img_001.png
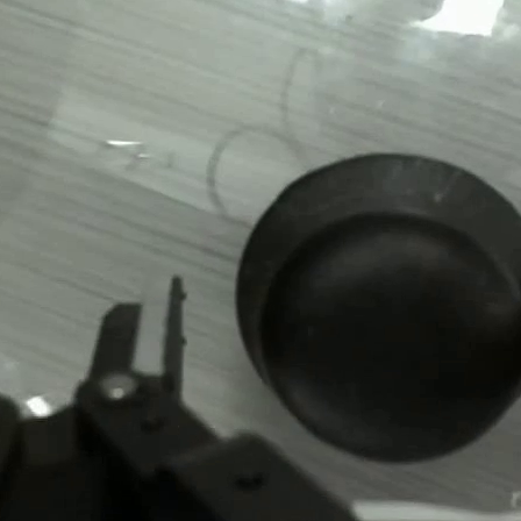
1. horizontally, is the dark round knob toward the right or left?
right
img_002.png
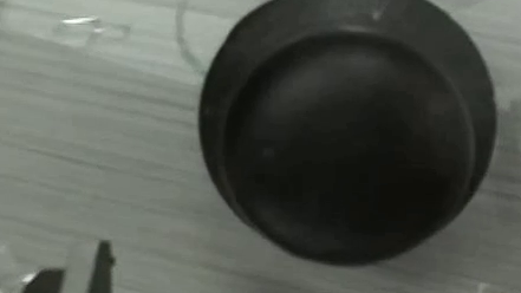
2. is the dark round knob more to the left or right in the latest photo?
right
